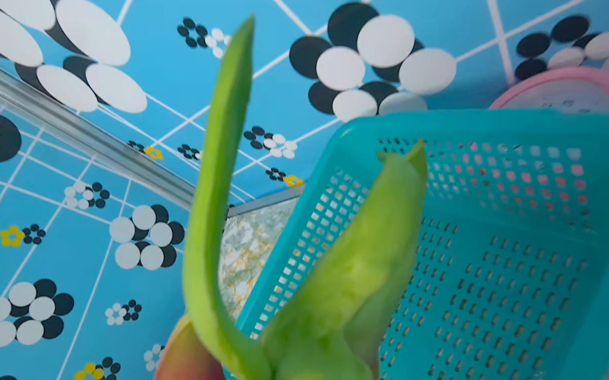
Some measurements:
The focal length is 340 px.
Operator: How much distance separates the camera from the spot at x=63, y=129?
Robot: 53.6 centimeters.
Operator: Find the distance between the spot at x=71, y=192 and the camera.
Robot: 54.8 centimeters.
Operator: Depth-wise, which is further back, the spot at x=106, y=326 or the spot at x=346, y=15?
Robot: The spot at x=106, y=326.
Operator: the depth at the spot at x=511, y=278?
Robot: 30.2 centimeters.
